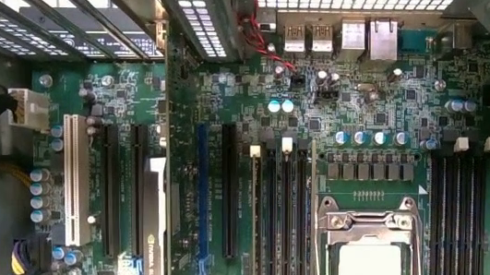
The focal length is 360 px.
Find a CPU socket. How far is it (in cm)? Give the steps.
Location: (368, 249)
Edges: (316, 263), (421, 263)
Size in the image = 421 − 316 = 105 px
True size ≈ 7.4 cm
Distance = focal length × true size / size in the image = 360 × 7.4 / 105 = 25.4 cm
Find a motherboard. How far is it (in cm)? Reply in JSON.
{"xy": [306, 177], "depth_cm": 25.0}
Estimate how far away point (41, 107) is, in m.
0.24
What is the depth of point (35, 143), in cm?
24.6
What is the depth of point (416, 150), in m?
0.25
